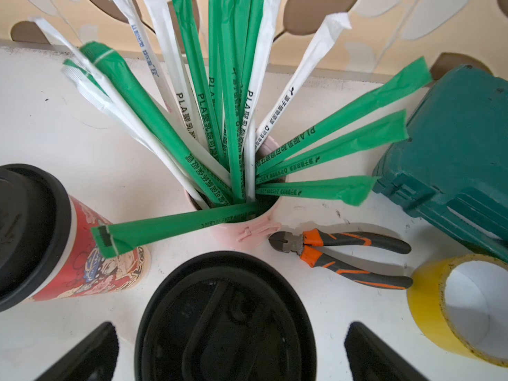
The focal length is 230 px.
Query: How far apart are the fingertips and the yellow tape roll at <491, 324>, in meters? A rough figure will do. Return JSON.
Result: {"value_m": 0.32}
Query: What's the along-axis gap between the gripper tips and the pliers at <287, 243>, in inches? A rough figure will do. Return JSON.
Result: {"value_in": 7}
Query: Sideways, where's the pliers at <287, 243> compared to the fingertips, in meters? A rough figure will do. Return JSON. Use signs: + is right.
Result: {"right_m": 0.07}
